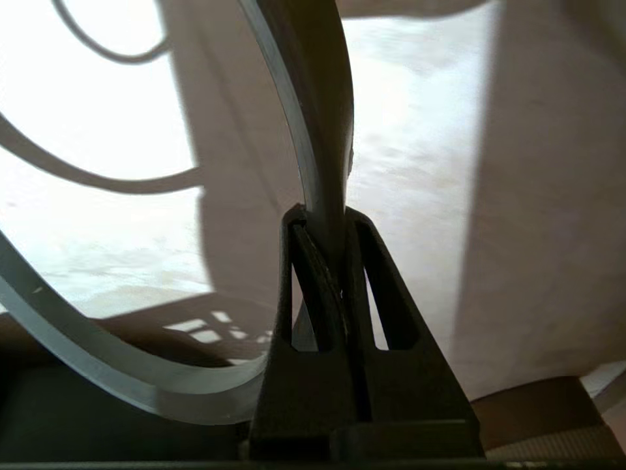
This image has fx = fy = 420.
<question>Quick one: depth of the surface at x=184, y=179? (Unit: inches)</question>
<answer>13.1 in</answer>
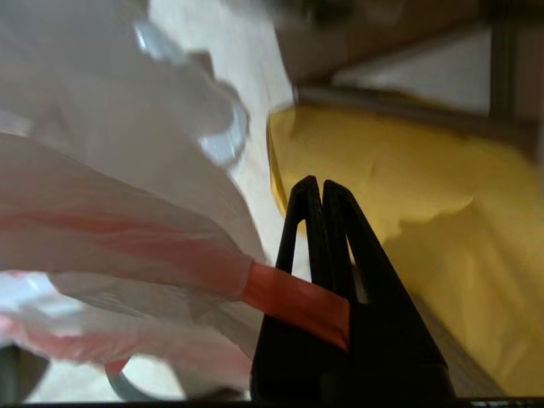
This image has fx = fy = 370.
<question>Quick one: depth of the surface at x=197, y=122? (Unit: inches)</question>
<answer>15.8 in</answer>
